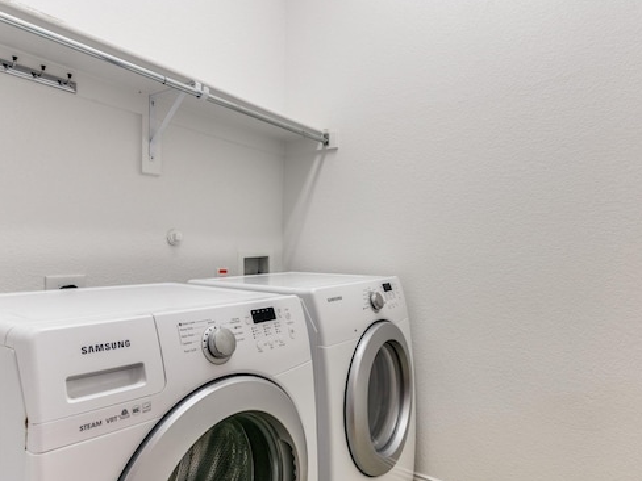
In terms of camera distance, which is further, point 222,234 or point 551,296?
point 222,234

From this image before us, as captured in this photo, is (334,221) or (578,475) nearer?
(578,475)

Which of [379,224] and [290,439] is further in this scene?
[379,224]

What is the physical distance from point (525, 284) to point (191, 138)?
54.1 inches

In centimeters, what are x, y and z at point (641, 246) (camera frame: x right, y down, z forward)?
(96, 2, 113)

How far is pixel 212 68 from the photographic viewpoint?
1.70m

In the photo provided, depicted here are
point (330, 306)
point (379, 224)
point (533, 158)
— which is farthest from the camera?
point (379, 224)

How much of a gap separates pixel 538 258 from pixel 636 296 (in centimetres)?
28

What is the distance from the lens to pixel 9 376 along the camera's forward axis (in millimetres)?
565

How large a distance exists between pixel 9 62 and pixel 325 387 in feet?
4.08

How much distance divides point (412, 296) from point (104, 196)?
118 cm

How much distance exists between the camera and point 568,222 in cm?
124

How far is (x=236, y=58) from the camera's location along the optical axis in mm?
1810

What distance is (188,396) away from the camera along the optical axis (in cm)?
68

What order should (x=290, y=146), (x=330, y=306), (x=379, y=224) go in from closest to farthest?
(x=330, y=306) → (x=379, y=224) → (x=290, y=146)

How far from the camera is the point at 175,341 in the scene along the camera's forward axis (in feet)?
2.25

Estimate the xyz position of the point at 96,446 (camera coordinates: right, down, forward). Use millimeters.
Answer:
(-322, 296, 556)

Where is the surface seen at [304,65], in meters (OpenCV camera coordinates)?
(-0.08, -0.87, 1.96)

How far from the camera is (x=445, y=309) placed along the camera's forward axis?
4.84 ft

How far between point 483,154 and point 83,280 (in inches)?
56.3

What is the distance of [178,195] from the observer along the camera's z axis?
5.04 ft

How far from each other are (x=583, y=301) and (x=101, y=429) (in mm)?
1331

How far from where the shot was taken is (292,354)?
896 millimetres
